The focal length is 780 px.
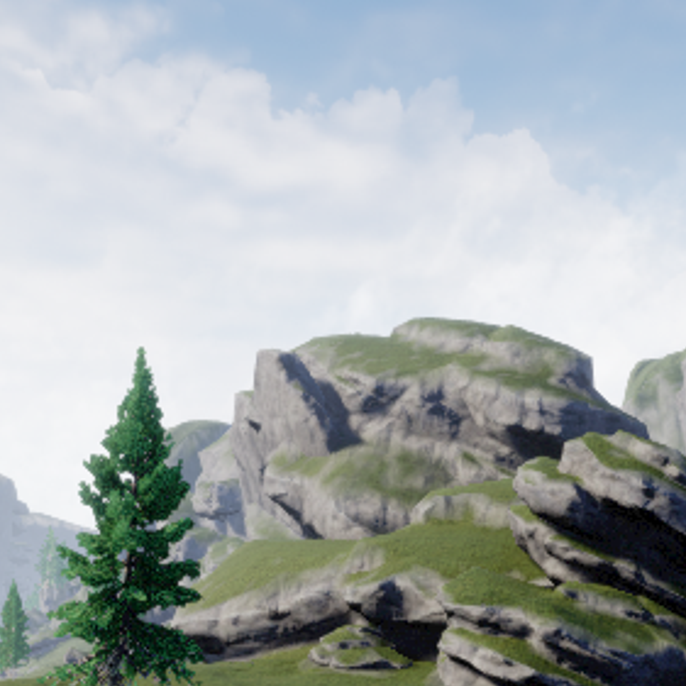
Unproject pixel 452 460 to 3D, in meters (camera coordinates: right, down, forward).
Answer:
(10.68, 11.91, 74.45)

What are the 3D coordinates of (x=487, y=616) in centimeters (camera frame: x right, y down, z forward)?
(832, 1605, 4336)

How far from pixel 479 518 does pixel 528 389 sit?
16.7m

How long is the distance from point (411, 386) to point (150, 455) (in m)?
53.7

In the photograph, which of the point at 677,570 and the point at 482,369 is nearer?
the point at 677,570

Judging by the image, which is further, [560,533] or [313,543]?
[313,543]

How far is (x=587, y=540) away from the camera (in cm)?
4851

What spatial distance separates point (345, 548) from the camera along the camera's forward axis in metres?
59.0

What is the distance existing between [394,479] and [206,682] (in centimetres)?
3326

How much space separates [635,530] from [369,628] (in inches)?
722

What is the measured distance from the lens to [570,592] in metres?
45.0

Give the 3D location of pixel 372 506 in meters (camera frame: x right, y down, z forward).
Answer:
(2.76, 15.64, 70.81)

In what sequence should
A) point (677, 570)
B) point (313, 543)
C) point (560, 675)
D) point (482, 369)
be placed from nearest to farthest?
point (560, 675) → point (677, 570) → point (313, 543) → point (482, 369)

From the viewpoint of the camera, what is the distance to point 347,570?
55.8m

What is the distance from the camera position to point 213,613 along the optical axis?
56.9 m

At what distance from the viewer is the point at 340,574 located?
55.6 m

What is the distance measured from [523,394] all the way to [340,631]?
3067cm

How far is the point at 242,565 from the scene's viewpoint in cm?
6200

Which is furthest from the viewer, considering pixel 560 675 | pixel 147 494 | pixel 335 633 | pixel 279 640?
pixel 279 640

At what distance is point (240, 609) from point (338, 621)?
7.48 metres

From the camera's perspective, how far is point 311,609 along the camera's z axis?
54.5 m

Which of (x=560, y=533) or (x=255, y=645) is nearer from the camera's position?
(x=560, y=533)

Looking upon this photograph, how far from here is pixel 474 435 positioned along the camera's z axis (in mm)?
75510
